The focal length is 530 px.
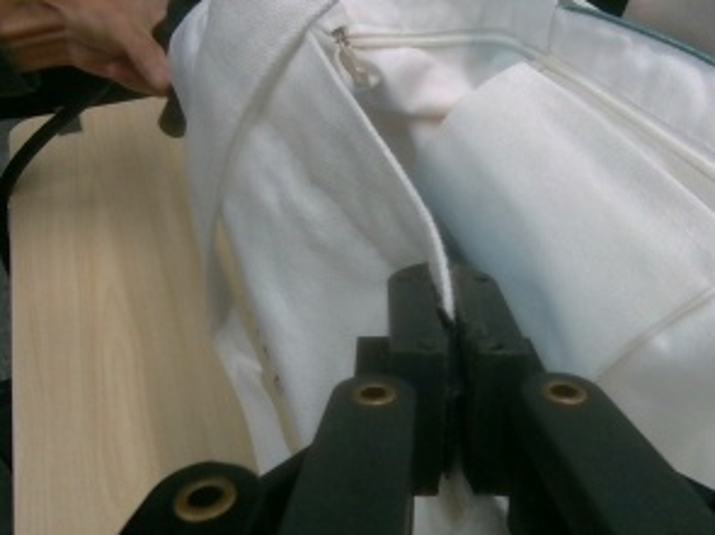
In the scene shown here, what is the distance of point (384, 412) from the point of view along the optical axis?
0.221 ft

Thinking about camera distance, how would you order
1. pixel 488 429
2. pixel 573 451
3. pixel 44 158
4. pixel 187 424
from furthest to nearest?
1. pixel 44 158
2. pixel 187 424
3. pixel 488 429
4. pixel 573 451

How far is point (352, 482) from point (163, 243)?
397 millimetres

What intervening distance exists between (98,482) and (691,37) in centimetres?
221.1

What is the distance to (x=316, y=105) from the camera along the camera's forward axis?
148mm

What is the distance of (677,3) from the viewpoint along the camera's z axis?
1.801 meters

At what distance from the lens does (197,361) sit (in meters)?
0.359

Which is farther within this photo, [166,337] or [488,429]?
[166,337]

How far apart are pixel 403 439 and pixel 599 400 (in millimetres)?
27

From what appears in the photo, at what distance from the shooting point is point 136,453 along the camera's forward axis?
1.052 ft

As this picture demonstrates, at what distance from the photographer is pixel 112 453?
1.053ft

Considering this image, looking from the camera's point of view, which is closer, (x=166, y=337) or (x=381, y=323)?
(x=381, y=323)

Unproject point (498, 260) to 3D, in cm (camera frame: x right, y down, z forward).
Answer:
(4.4, -0.2, 16.2)

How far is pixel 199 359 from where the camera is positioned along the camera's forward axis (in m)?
0.359

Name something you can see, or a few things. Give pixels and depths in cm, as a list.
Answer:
- bag [425,240]: 11.8 cm

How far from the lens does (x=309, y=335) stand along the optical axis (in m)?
0.156

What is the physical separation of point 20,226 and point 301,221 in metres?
0.365

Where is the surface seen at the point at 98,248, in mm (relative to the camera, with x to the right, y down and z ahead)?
(-199, -15, 416)
